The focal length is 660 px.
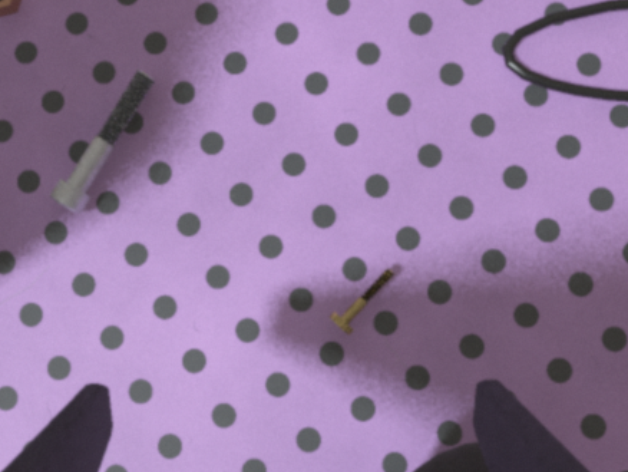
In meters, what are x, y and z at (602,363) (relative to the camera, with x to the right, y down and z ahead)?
(0.076, 0.034, 0.174)

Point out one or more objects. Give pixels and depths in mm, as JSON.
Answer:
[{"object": "bolt", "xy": [101, 147], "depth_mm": 177}]

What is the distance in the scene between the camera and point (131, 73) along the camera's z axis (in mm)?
188

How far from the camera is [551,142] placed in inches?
7.14

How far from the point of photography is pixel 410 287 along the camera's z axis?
0.178 metres

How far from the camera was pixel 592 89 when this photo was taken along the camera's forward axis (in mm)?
180

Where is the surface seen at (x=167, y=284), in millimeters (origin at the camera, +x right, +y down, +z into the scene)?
(-40, 13, 180)

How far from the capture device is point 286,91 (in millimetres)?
185

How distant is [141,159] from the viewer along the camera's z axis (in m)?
0.184

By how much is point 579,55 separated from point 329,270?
90mm

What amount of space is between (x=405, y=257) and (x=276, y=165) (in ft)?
0.142

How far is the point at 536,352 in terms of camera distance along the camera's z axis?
17.5cm

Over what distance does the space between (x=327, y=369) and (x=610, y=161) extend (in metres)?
0.094

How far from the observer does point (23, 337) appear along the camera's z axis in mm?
179
